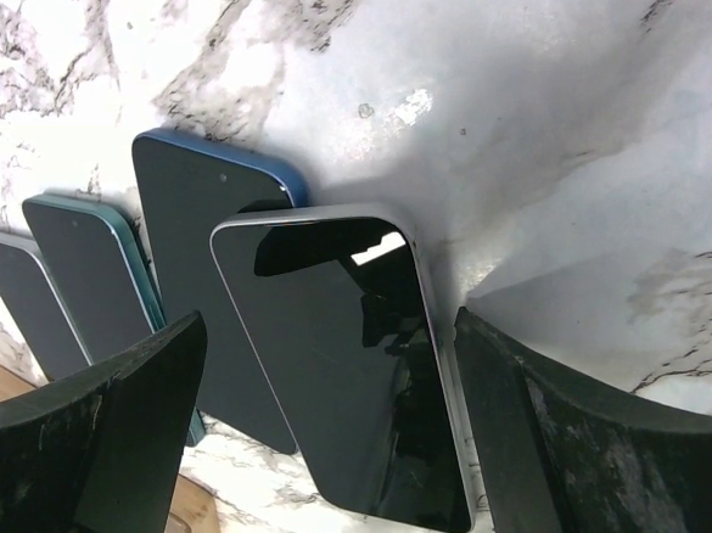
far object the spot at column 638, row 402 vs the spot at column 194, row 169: the spot at column 194, row 169
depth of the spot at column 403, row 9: 115mm
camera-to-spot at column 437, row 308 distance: 153mm
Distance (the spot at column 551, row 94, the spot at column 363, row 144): 52mm
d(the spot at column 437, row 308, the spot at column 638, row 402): 77mm
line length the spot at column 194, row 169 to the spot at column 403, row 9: 84mm
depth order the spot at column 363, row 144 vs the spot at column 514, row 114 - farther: the spot at column 363, row 144
